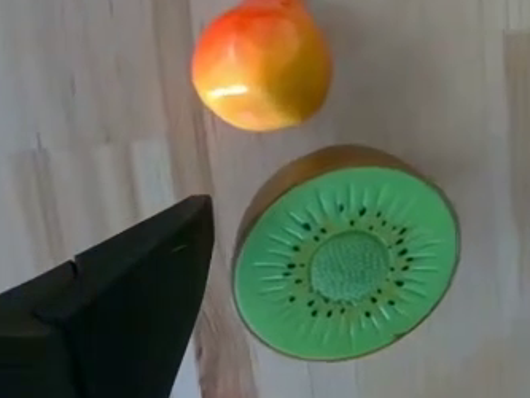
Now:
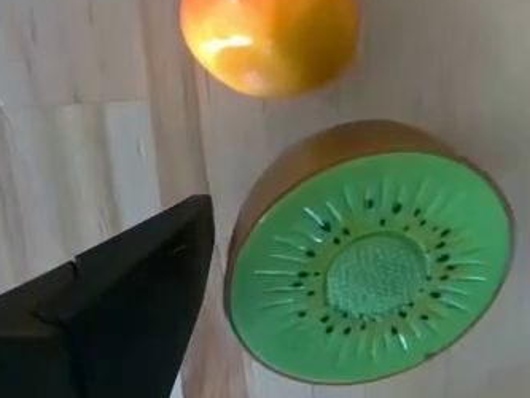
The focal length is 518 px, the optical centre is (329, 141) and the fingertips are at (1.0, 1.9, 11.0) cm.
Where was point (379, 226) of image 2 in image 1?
[349, 226]
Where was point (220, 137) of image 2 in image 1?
[224, 164]
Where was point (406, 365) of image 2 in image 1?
[380, 344]
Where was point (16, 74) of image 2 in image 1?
[59, 122]
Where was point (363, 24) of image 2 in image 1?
[336, 70]
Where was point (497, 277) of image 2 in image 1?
[449, 268]
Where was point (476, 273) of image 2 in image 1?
[431, 264]
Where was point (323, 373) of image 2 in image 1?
[312, 350]
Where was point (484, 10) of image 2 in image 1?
[436, 52]
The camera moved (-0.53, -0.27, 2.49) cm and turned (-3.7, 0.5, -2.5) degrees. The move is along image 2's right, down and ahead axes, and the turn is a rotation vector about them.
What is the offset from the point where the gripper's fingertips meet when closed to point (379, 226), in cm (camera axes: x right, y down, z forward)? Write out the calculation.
In image 1: (349, 226)
Lens distortion: small
With the camera's turn undone = (349, 226) rotated by (3.7, -0.5, 2.5) degrees = (341, 193)
Parallax in x = 341 - 379 = -38 px
Pixels from centre = 341 - 329 = 12 px
Depth = (focal length * move right - pixels from centre * move ahead) / parallax = (518 * (-0.53) - 12 * 2.49) / (-38) = (-274.54 - 29.88) / (-38) = -304.42 / (-38) = 8.0 cm
Right of the camera = (x - centre x) * depth / focal length = (379 - 329) * 8.0 / 518 = 0.8 cm
Down from the camera = (y - centre y) * depth / focal length = (226 - 141) * 8.0 / 518 = 1.3 cm
From the fingertips = (right, down, depth) - fingertips = (0.8, 1.3, 8.0) - (1.0, 1.9, 11.0) = (-0.2, -0.6, -3.0) cm
Would closing now pinch that exact spot? maybe
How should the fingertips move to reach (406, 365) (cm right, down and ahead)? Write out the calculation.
In image 1: (380, 344)
Lens distortion: small
With the camera's turn undone = (380, 344) rotated by (3.7, -0.5, 2.5) degrees = (366, 308)
Parallax in y = 308 - 365 = -57 px
Pixels from centre = 308 - 141 = 167 px
Depth = (focal length * move down - pixels from centre * move ahead) / parallax = (518 * (-0.27) - 167 * 2.49) / (-57) = (-139.86 - 415.83) / (-57) = -555.69 / (-57) = 9.7 cm
Right of the camera = (x - centre x) * depth / focal length = (406 - 329) * 9.7 / 518 = 1.4 cm
Down from the camera = (y - centre y) * depth / focal length = (365 - 141) * 9.7 / 518 = 4.2 cm
From the fingertips = (right, down, depth) - fingertips = (1.4, 4.2, 9.7) - (1.0, 1.9, 11.0) = (0.4, 2.3, -1.3) cm
Would closing now pinch that exact spot? maybe
